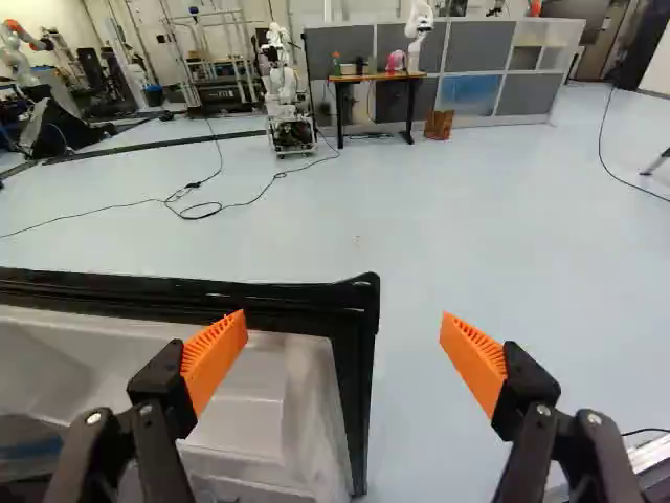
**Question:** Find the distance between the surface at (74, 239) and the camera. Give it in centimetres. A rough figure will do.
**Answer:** 174

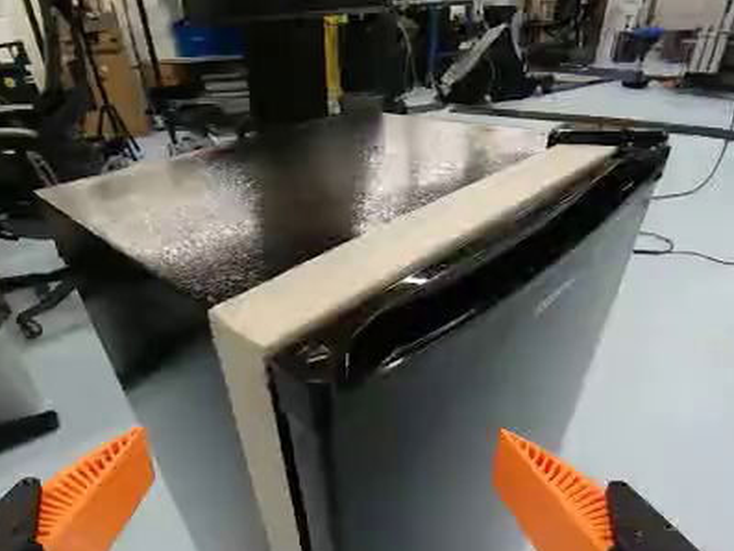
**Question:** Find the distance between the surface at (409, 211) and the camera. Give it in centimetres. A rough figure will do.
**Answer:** 33

